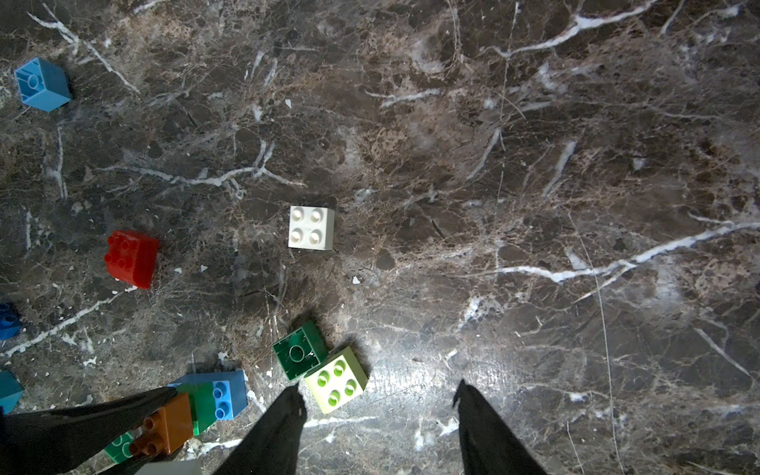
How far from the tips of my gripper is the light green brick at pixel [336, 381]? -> 132 millimeters.
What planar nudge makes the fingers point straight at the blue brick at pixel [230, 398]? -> 128 millimeters to the left, then 127 millimeters down.
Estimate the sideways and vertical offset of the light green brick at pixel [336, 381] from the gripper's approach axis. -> 33 millimeters to the left, then 98 millimeters down.
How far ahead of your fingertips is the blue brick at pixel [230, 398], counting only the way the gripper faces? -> 88 millimeters.
